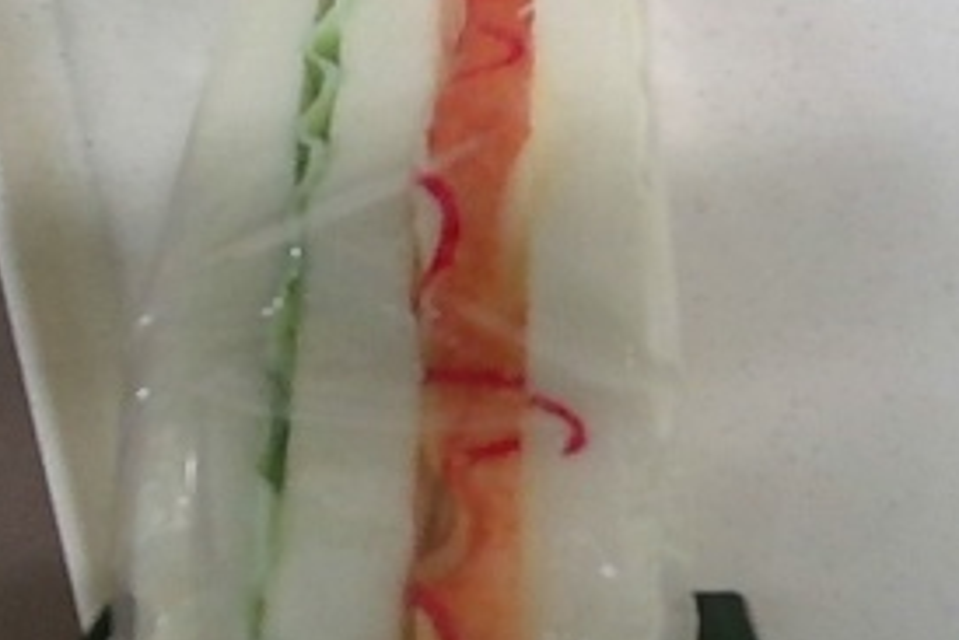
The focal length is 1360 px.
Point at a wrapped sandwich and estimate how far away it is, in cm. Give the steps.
Position in the image: (411, 494)
Opposite edges: (127, 433), (670, 433)
Span in the image = 670 - 127 = 543 px
Real span ≈ 5.3 cm
Distance = focal length × real span / span in the image = 1360 × 5.3 / 543 = 13.3 cm
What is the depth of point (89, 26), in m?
0.190
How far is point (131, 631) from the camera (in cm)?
12.3
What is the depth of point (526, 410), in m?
0.130
